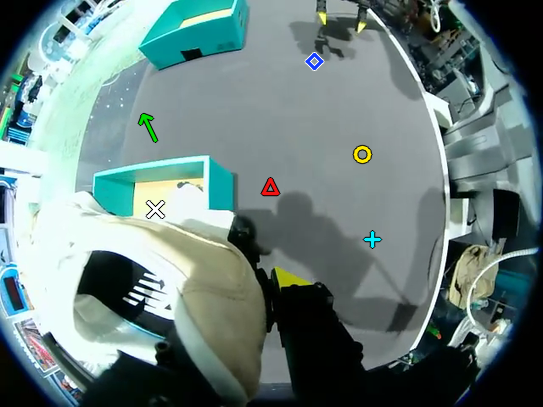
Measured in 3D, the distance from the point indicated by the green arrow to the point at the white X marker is 291 millimeters.
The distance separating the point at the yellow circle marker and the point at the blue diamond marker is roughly 298 millimeters.
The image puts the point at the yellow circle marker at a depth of 358 millimeters.
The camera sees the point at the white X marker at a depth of 380 millimeters.
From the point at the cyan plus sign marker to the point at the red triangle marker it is 263 millimeters.
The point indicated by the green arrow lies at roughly 397 millimeters from the camera.
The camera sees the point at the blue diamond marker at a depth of 372 millimeters.
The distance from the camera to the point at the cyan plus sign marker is 351 millimeters.
